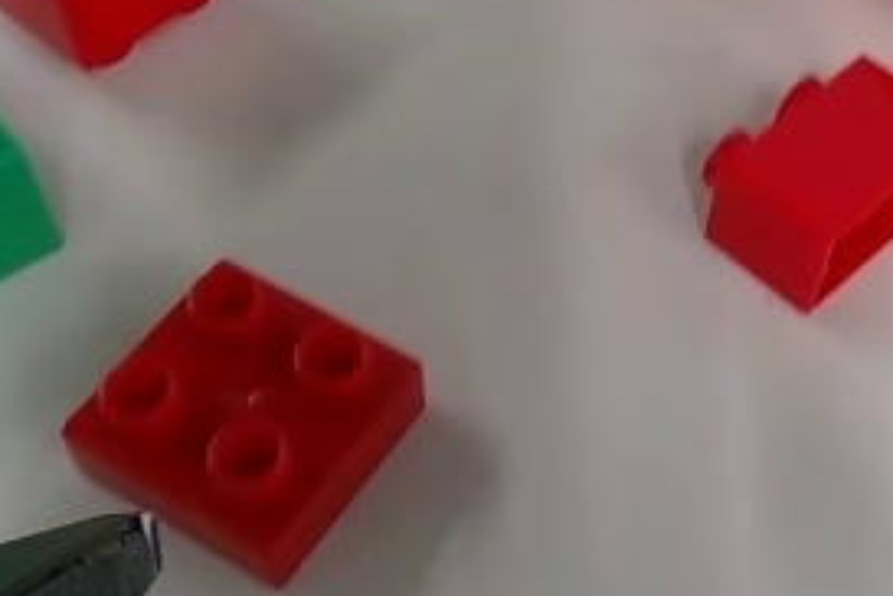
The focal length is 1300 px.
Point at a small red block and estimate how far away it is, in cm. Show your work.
Position in the image: (858, 152)
Edge pixels: (778, 113), (889, 238)
Size in pixels = √((889 - 778)² + (238 - 113)²) = 167 px
Actual size ≈ 2.5 cm
Depth = focal length × actual size / size in pixels = 1300 × 2.5 / 167 = 19.5 cm
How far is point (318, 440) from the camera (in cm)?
16.4
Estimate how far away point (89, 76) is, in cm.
21.5
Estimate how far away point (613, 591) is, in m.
0.167
